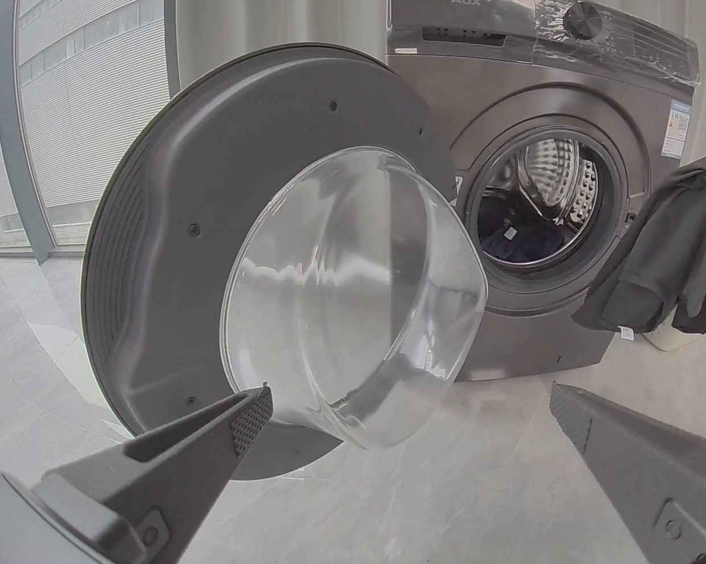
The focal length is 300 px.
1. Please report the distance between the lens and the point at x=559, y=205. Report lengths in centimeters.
69.6 cm.
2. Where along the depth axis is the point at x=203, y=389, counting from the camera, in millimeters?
202 mm.
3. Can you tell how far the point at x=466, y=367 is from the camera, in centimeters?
67.9 cm.
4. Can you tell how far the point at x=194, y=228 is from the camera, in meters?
0.161 m.
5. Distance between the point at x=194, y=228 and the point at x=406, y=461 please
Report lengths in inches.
24.4 in.
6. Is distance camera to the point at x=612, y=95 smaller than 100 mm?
No.
